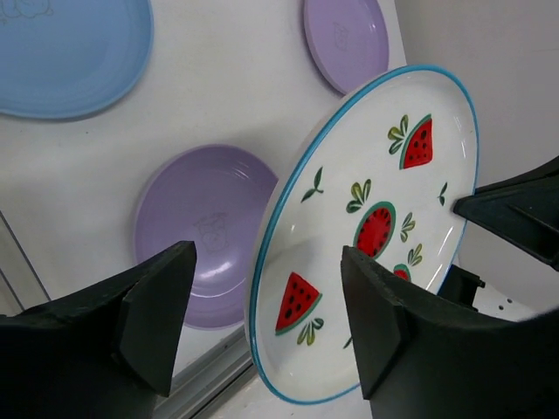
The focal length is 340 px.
Hit the blue plate at (76, 54) sideways toward the nearest side edge of the frame. Which way is that, right or left?
1: left
2: right
1: left
After exchanging the two side halves of this picture, would the right half contain the part of the blue plate at (76, 54)?
1: no
2: yes
2: yes
If you swept your gaze across the photo from one side edge to the other, which edge, right or left, should you start from to reach the strawberry plate at (376, 179) as late as possible?
1: left
2: right
1: left
If the image were mistakenly rotated a full 360 degrees, which side of centre would the strawberry plate at (376, 179) land on, right or left?
1: left
2: right
2: right
